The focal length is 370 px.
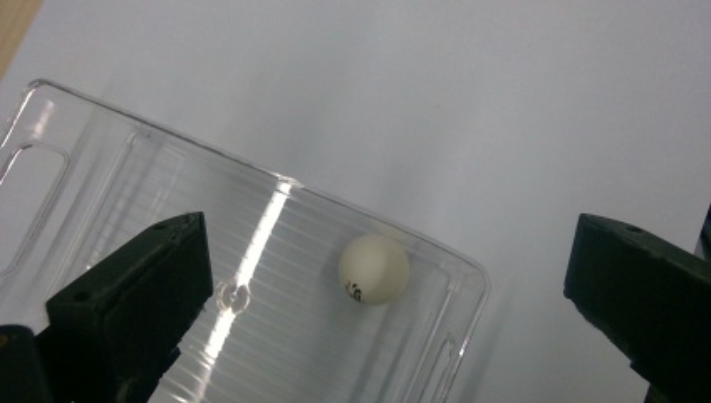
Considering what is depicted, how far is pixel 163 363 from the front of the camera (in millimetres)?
68

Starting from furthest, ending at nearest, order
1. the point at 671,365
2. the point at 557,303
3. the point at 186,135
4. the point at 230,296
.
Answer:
the point at 186,135, the point at 230,296, the point at 557,303, the point at 671,365

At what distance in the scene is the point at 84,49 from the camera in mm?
291

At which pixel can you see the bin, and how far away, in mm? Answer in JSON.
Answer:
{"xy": [445, 328], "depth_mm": 228}

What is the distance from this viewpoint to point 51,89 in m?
0.290

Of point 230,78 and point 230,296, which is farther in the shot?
point 230,78

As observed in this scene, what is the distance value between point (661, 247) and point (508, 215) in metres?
0.166

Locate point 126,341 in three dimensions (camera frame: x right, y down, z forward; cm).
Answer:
(-3.7, 2.2, 5.8)

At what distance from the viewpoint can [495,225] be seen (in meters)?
0.232

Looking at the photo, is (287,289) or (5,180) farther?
(5,180)

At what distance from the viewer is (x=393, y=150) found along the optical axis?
247mm

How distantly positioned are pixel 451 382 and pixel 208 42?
0.293 meters

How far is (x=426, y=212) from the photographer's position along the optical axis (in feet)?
0.783

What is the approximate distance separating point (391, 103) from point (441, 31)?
2.44 inches

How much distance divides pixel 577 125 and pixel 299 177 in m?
0.186

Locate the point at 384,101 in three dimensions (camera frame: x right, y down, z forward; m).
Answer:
(0.020, -0.069, 0.252)

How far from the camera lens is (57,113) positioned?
286mm

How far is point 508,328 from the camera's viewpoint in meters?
0.224
